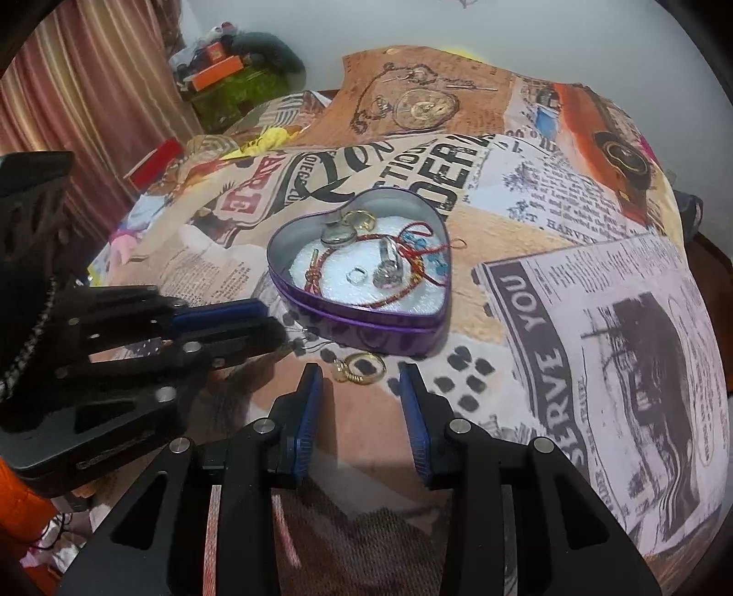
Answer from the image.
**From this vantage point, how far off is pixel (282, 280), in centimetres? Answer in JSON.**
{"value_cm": 13.5}

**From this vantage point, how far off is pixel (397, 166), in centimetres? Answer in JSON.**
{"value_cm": 23.1}

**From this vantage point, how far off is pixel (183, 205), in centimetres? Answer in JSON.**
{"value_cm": 29.3}

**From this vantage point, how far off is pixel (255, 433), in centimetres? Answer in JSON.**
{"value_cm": 7.2}

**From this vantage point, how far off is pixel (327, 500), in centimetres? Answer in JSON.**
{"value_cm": 8.9}

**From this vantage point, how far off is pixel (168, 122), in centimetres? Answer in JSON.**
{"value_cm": 119.1}

